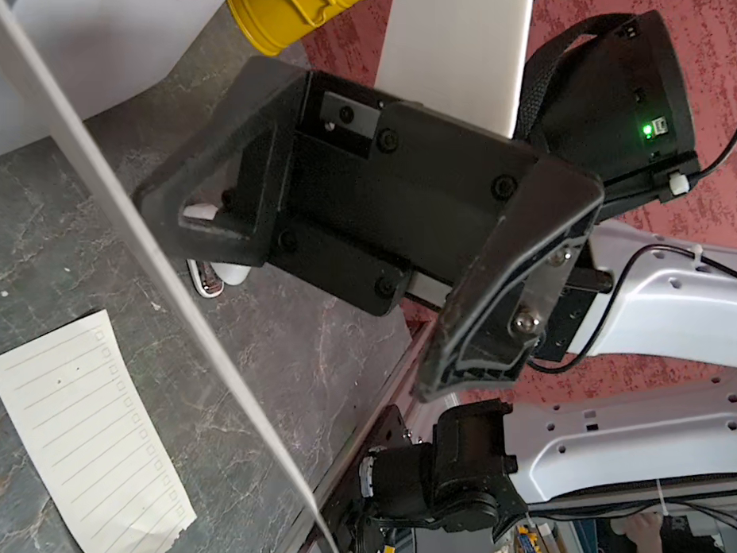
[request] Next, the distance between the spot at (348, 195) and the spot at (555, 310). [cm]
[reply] approx 14.4 centimeters
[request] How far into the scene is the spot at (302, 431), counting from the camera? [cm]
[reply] Maybe 45.1 centimeters.
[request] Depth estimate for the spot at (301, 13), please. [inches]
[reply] 20.7 inches from the camera.
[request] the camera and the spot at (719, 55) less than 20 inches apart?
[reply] No
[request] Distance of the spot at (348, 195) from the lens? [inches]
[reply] It's about 7.5 inches away.
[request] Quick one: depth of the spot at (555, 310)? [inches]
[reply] Its depth is about 11.0 inches.
